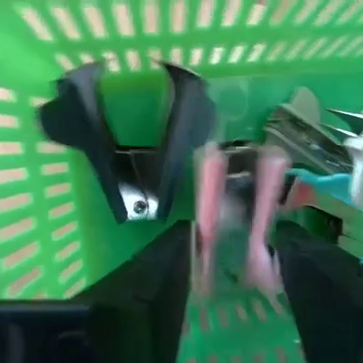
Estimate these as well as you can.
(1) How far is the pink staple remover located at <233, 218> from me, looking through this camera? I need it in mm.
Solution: about 105 mm
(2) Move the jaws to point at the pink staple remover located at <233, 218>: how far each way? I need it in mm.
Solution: left 1 mm / up 9 mm
